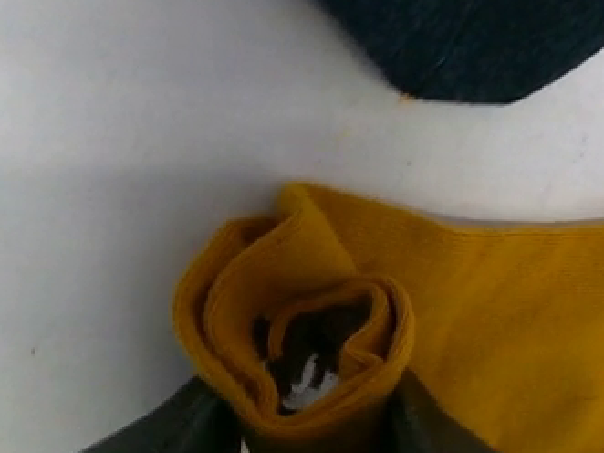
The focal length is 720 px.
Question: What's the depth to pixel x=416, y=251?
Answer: 15.0 cm

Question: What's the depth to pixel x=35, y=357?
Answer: 13.3 cm

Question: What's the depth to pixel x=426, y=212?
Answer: 15.4 cm

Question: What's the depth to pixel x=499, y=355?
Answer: 16.8 cm

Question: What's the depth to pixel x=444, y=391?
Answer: 16.7 cm

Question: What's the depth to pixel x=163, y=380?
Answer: 14.6 cm

